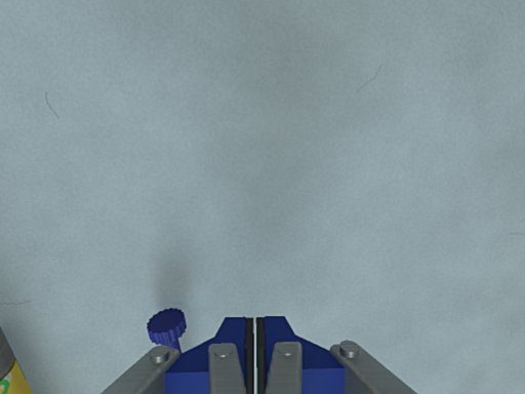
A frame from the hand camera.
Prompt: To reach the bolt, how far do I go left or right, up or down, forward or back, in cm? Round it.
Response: 3 centimetres to the left; 0 centimetres up; 0 centimetres forward

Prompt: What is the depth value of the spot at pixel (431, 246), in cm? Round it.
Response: 11 centimetres

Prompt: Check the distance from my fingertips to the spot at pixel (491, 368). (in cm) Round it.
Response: 11 centimetres

